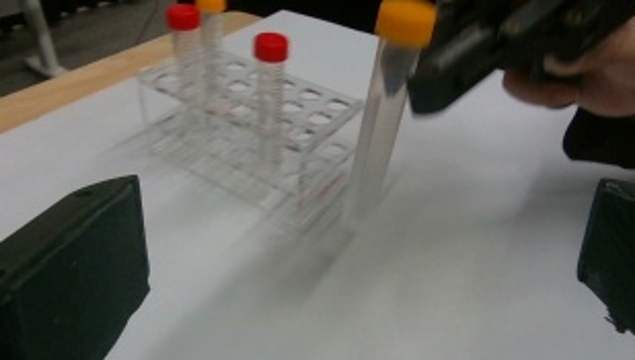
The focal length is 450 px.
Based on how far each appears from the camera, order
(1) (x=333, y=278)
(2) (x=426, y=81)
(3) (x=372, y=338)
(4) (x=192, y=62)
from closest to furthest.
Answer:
(2) (x=426, y=81) < (3) (x=372, y=338) < (1) (x=333, y=278) < (4) (x=192, y=62)

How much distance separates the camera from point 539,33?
0.583 feet

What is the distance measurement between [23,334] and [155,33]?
229.7 centimetres

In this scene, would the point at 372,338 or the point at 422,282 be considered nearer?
the point at 372,338

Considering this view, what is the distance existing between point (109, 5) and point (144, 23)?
329 mm

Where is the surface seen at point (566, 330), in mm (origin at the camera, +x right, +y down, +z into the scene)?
(151, 91, 269)

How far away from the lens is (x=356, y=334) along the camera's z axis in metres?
0.257

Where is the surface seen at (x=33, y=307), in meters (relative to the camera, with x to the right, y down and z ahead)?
(-0.039, 0.017, 0.061)

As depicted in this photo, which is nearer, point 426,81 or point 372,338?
point 426,81

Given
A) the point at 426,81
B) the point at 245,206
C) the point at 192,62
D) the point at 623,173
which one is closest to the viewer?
the point at 426,81

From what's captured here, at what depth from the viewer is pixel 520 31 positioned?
0.570 feet

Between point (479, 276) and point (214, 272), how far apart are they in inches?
6.86

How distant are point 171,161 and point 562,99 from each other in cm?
28.6

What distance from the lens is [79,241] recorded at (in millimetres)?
69

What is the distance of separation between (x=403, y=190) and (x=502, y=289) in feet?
0.354

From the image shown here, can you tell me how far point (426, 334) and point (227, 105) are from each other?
19.8 cm

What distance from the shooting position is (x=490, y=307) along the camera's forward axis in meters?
0.278

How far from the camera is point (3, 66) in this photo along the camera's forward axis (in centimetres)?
174.6

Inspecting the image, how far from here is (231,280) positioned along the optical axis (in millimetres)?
280

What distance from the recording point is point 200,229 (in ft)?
1.026

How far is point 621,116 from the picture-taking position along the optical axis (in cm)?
27.2

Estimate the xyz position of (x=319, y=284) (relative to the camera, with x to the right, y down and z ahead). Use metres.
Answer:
(0.001, 0.066, 0.282)

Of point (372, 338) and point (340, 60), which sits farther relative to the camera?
point (340, 60)
